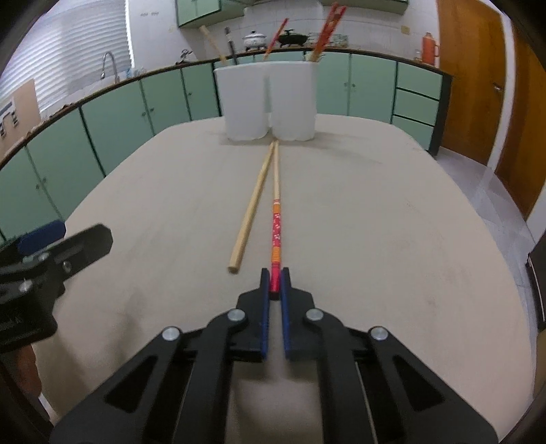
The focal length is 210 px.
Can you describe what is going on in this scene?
A black gripper reaches over a pale beige table in a kitchen, where thin sticks like chopsticks lie in front of two white containers. More sticks stand up out of the containers. Green cabinets line the back of the room, with a brown wooden door on the right.
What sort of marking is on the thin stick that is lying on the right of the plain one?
It has bands of red and blue along part of its length.
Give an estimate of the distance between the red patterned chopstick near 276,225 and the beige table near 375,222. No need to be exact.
Around 0.08 m, point to point.
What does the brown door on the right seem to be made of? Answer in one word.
Wood
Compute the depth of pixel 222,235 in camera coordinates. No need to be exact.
The depth is 0.16 m.
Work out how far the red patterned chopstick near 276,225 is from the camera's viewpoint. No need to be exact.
0.16 m, roughly.
